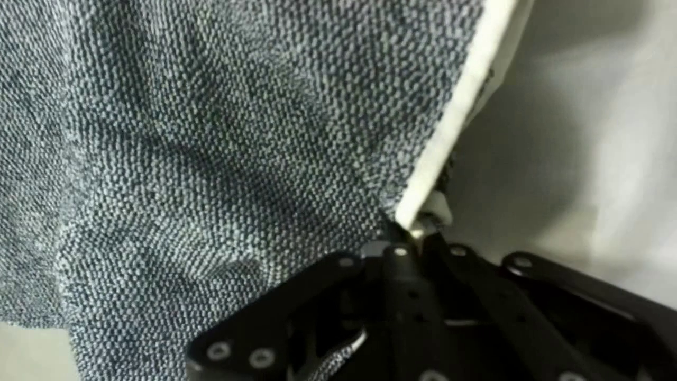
**Question:** camera to the spot at <305, 72> distance pls
Tell me briefly.
**Answer:** 14.8 centimeters, roughly.

**Question:** What is the depth separation between the spot at <547, 198> and the spot at <178, 272>, the farther of the two? Tell me briefly.
**Answer:** Estimated 3.4 centimeters.

**Question:** Straight-line distance, the spot at <178, 272> to the spot at <181, 23>? Tell me briefly.
**Answer:** Approximately 11.6 centimeters.

**Question:** What's the depth to the spot at <199, 109>? Answer in a sentence.
**Answer:** The camera is 17.1 centimeters from the spot at <199, 109>.

